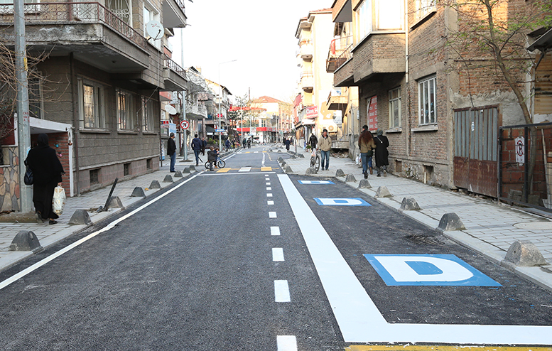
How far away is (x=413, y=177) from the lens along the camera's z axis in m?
19.1

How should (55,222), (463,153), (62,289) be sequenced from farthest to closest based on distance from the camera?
(463,153), (55,222), (62,289)

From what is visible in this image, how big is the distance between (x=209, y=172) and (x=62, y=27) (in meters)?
12.8

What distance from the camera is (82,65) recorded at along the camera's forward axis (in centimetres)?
1787

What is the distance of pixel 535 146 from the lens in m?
10.5

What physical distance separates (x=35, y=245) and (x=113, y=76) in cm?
1408

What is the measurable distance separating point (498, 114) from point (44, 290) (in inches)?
392

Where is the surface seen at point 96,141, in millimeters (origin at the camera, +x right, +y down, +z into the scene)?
(-6169, -1186, 18726)

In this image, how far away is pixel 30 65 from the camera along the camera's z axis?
11856 millimetres

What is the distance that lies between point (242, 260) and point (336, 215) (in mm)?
4612

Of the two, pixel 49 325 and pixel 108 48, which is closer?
pixel 49 325

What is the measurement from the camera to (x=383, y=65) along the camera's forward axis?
1943 centimetres

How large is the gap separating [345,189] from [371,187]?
815 millimetres

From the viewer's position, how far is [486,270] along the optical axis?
267 inches

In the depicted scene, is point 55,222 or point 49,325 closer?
point 49,325

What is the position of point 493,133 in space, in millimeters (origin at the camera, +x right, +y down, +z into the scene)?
(4817, -937, 12366)

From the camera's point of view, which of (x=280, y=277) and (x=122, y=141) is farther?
(x=122, y=141)

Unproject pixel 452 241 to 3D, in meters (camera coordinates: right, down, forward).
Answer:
(2.76, 1.03, 8.67)

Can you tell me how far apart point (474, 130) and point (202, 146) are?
2708 cm

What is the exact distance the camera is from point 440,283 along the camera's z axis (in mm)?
6115

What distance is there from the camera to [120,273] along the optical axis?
6578 millimetres

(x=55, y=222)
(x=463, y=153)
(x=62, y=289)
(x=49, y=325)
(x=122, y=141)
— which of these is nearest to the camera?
(x=49, y=325)

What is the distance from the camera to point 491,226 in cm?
955
